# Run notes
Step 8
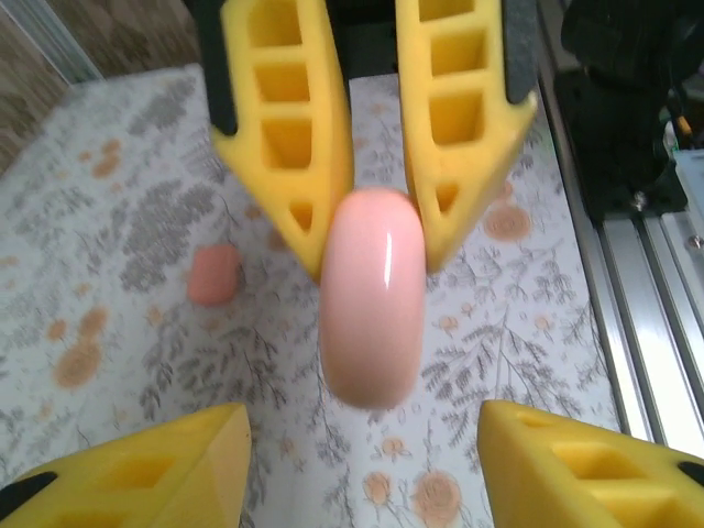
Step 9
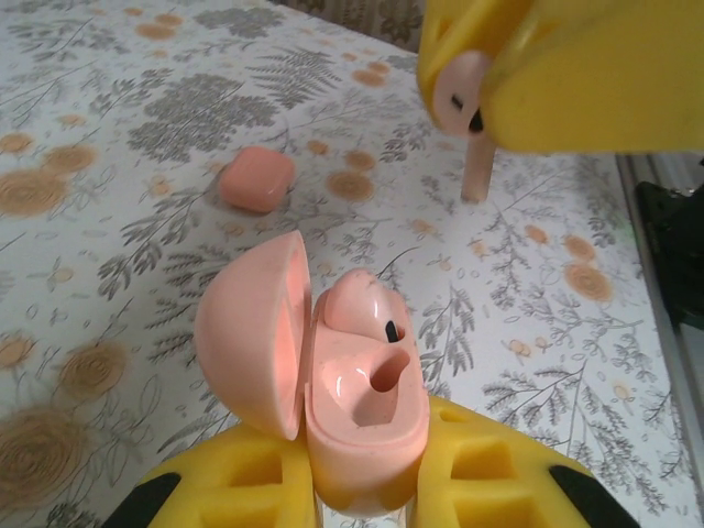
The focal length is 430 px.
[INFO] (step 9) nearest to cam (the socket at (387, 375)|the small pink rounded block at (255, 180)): The socket.
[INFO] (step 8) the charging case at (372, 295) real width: 2 centimetres.
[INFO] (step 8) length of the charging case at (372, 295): 4 centimetres.
